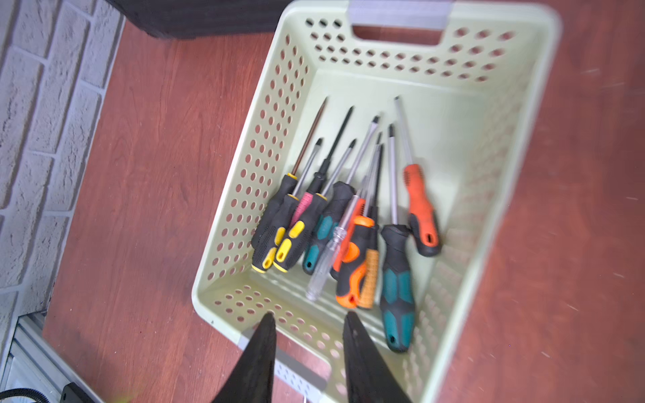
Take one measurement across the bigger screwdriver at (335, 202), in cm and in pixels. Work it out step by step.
Real span ≈ 16.6 cm
Edges: (302, 266), (377, 126)
Span in the image = √((377 - 302)² + (266 - 126)²) = 159 px
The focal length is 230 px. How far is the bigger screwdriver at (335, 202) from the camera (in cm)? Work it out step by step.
Distance = focal length · real span / span in the image = 230 · 16.6 / 159 = 24.0 cm
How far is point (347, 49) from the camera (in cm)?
23.5
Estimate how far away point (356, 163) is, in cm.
25.3
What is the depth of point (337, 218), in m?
0.241
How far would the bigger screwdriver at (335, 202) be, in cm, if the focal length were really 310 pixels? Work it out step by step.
Distance = focal length · real span / span in the image = 310 · 16.6 / 159 = 32.4 cm
